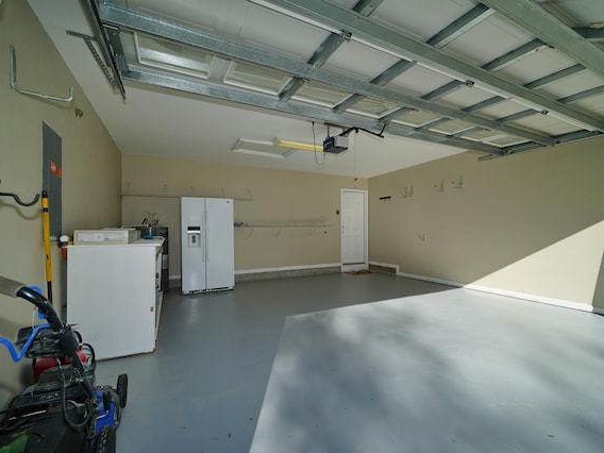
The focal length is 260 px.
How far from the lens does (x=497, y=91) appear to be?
238 centimetres

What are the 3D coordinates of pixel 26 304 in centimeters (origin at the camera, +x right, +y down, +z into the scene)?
(-180, 51, 179)

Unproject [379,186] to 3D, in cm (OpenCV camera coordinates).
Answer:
(219, -113, 731)

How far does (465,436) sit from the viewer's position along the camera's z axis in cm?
155

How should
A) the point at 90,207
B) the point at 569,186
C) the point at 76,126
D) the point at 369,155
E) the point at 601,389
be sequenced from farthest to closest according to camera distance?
the point at 369,155 → the point at 569,186 → the point at 90,207 → the point at 76,126 → the point at 601,389

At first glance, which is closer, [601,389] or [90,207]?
[601,389]

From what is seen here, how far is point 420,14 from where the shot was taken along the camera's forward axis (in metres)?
1.74

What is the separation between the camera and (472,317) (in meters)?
3.53

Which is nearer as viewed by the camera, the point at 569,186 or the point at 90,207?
the point at 90,207

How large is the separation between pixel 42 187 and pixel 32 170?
17 cm

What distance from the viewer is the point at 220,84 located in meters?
2.58

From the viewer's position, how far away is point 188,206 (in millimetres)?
5075

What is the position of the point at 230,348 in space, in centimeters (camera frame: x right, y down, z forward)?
(-75, 128, 278)

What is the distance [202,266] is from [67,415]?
13.7 ft

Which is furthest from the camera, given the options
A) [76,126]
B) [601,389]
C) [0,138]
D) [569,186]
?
[569,186]

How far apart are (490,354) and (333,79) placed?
3014 mm

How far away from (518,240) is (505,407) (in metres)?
3.61

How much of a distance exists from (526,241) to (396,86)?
12.1 feet

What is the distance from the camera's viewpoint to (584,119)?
301cm

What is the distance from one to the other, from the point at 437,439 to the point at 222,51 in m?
2.91

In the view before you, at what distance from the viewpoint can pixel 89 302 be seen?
2482 mm

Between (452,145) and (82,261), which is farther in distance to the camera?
(452,145)

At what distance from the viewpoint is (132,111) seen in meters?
3.38
